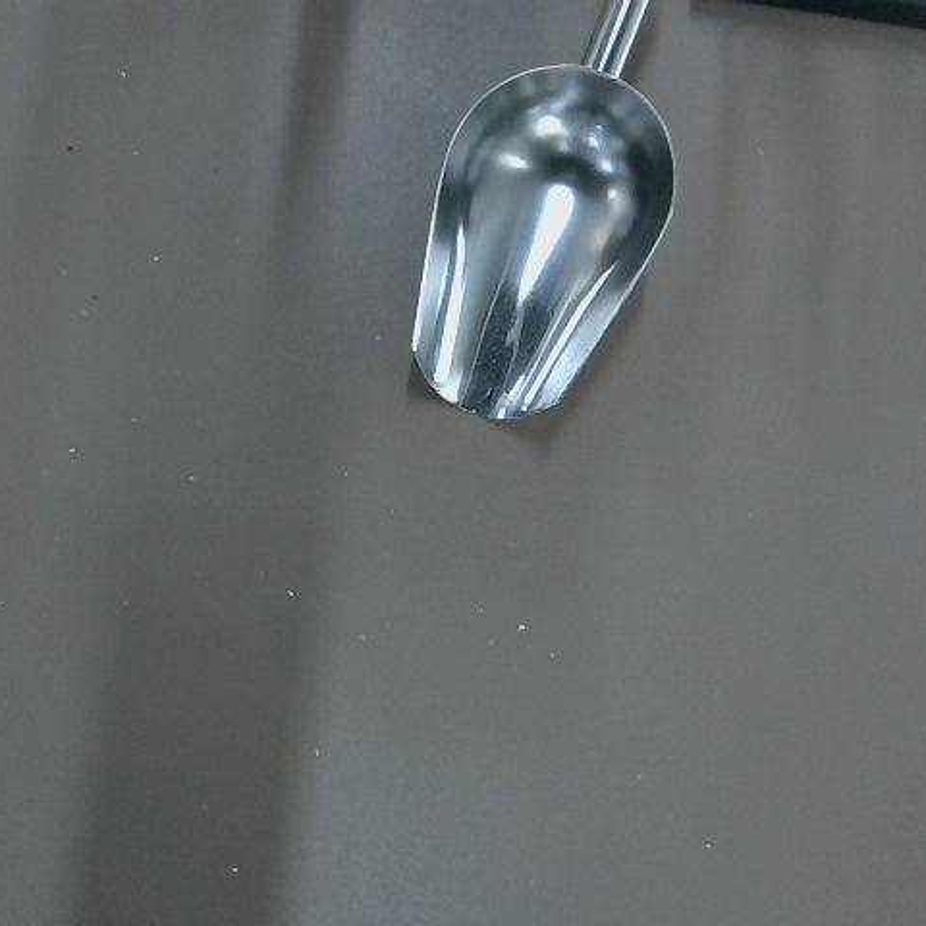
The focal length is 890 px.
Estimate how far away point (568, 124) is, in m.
0.38
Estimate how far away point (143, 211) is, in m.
0.41
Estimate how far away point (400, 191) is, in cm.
41.3
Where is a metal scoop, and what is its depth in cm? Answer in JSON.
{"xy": [554, 193], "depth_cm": 38.4}
